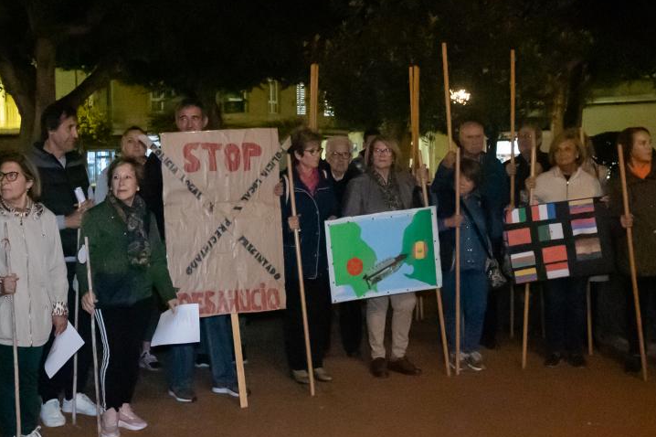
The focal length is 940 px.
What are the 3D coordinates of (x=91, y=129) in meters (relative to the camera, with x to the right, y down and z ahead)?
(-9.89, -3.73, 38.95)

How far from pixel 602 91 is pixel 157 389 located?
30.5 meters

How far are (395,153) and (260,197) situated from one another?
4.40ft

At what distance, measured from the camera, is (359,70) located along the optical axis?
17.3 meters

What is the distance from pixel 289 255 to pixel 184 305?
3.70 feet

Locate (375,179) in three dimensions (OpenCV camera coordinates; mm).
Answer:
(394, -323, 7861)

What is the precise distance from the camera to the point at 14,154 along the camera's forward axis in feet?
18.9

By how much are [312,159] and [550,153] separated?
2.88m

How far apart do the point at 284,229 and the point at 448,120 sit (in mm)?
1643

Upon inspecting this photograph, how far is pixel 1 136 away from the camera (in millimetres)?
39594

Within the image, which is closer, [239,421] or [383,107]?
[239,421]

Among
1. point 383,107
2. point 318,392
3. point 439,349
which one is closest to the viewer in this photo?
point 318,392

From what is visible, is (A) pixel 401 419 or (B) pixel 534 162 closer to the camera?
(A) pixel 401 419

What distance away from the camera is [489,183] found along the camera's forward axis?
8.64 m

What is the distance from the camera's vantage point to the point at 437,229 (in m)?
7.86

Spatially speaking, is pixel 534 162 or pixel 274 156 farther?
pixel 534 162

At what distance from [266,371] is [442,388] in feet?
5.14

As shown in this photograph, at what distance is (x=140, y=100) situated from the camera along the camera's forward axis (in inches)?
1684

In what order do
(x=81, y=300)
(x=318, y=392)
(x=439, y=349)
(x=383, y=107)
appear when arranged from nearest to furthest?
(x=81, y=300) → (x=318, y=392) → (x=439, y=349) → (x=383, y=107)

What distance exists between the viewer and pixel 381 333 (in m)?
7.99

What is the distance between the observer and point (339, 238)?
7452 mm

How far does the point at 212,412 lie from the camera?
6.88 metres

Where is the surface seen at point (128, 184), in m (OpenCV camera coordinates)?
(-1.36, -0.23, 6.33)
